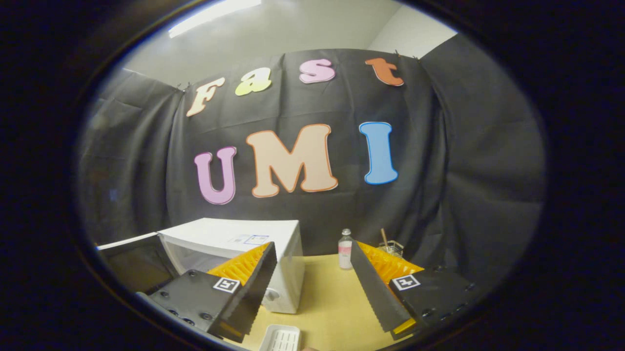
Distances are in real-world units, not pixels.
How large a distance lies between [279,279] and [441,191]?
0.815 m

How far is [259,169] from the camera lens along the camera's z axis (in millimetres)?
620

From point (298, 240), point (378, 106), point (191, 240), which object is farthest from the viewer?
point (378, 106)

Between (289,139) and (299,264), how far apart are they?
52.5 centimetres

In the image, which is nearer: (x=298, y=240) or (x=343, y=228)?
(x=298, y=240)

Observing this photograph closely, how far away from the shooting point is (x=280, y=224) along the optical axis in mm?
449

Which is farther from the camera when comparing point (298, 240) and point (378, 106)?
point (378, 106)

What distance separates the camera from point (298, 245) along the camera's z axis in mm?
433

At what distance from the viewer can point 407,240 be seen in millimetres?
634

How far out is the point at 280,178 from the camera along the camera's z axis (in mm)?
616

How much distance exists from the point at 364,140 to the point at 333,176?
21.9cm

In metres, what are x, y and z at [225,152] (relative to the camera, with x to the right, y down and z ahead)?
(-0.408, -0.139, 0.633)

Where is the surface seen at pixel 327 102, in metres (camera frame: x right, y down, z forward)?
(0.063, -0.393, 0.629)

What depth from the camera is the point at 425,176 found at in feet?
2.016

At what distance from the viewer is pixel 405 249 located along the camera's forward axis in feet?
2.085

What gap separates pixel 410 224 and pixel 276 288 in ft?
2.225

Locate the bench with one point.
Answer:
(332, 302)

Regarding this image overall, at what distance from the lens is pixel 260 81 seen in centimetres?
65.2
